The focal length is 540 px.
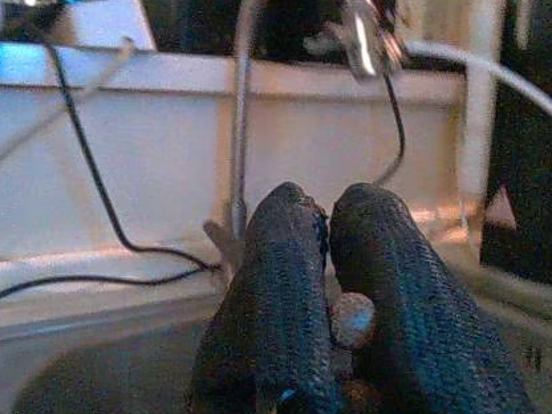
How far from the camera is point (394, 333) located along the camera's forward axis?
0.065 m

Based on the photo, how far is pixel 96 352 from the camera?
17.94 inches

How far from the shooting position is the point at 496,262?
2.096 ft

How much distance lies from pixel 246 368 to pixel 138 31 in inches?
18.25

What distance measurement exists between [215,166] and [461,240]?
1.240 feet

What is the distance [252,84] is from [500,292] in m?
0.353

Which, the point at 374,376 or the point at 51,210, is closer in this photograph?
the point at 374,376

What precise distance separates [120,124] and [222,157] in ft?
0.377

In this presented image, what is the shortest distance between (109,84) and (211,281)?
225mm

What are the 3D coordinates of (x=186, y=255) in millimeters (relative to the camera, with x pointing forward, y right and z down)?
(566, -93, 51)

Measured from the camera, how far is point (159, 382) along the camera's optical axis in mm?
496

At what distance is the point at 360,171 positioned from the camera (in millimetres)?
703

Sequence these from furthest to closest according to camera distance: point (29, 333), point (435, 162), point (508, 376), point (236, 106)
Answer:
point (435, 162) > point (236, 106) > point (29, 333) > point (508, 376)

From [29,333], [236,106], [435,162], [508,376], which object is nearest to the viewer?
[508,376]

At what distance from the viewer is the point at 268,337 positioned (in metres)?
0.062

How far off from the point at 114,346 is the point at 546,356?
39.7 cm

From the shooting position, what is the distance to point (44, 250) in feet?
1.707

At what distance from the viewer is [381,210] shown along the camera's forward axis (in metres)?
0.084

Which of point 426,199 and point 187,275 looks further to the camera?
point 426,199

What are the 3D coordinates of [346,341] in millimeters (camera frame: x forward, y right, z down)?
(68, 9, 17)

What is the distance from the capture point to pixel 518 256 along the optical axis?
615mm

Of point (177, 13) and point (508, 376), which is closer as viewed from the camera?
point (508, 376)

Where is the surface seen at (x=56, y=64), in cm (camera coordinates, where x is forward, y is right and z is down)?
(43.0, -17.8, -11.6)
